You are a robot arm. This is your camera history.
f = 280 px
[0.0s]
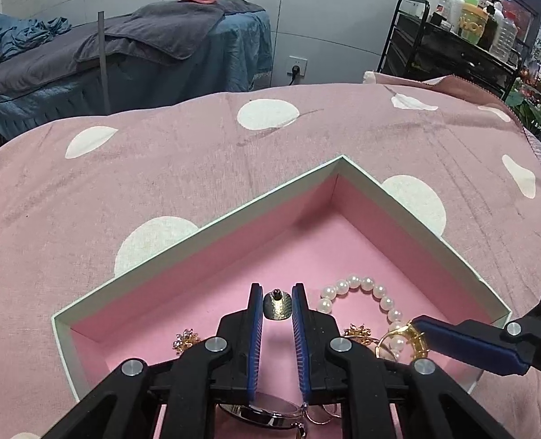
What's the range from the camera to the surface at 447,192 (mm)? 217 millimeters
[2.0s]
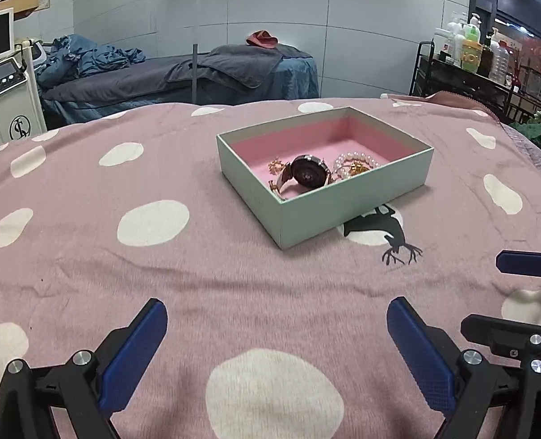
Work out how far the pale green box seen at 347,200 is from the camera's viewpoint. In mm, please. 228 millimeters
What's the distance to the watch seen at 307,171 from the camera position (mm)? 270 millimeters
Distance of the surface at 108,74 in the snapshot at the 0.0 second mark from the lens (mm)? 539 millimeters
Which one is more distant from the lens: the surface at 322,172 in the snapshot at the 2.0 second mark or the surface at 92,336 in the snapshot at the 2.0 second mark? the surface at 322,172 in the snapshot at the 2.0 second mark
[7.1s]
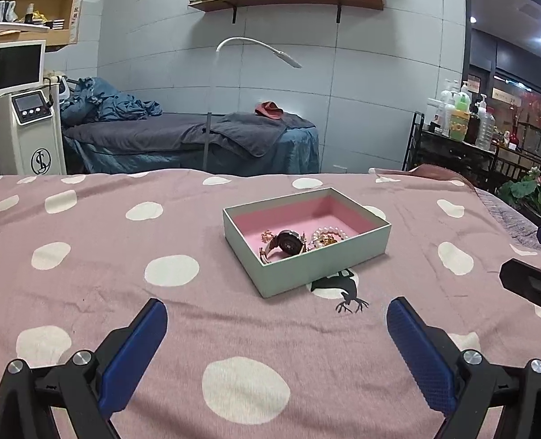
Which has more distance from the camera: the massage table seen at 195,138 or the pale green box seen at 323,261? the massage table
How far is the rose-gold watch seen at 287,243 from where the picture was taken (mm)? 369 millimeters
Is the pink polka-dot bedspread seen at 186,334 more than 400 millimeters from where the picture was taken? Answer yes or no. no
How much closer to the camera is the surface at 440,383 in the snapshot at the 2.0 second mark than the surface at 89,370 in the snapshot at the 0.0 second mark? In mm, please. 41 millimeters
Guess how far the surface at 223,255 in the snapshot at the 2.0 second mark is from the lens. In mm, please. 206 millimeters
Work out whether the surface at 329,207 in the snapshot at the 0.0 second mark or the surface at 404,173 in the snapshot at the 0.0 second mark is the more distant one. the surface at 404,173 in the snapshot at the 0.0 second mark
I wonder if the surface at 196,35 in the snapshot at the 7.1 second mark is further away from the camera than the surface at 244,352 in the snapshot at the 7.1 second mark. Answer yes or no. yes
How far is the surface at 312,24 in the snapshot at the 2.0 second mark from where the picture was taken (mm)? 1178 millimeters
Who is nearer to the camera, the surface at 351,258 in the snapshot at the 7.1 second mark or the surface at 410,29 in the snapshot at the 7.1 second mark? the surface at 351,258 in the snapshot at the 7.1 second mark
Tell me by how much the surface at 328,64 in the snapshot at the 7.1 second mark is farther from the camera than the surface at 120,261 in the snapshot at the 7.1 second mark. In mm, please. 1036 millimeters
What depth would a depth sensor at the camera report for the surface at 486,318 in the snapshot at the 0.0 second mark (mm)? 118 millimeters
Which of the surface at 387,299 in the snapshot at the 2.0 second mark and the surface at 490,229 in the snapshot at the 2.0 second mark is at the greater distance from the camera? the surface at 490,229 in the snapshot at the 2.0 second mark
